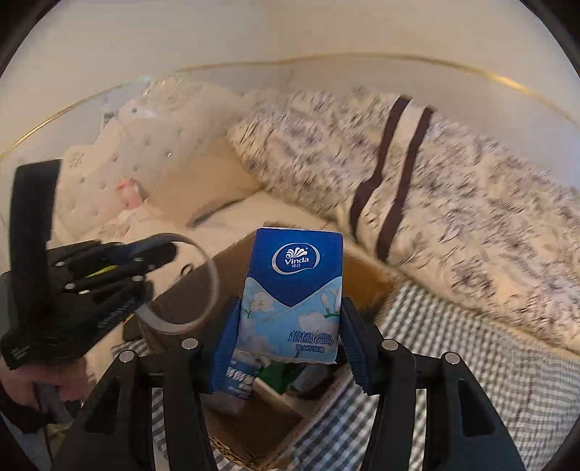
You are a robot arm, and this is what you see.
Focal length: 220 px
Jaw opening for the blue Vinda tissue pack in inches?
1.8

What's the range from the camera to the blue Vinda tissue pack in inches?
3.9

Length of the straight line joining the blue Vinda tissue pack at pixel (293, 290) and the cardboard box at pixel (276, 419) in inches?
10.1

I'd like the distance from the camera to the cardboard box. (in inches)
9.3

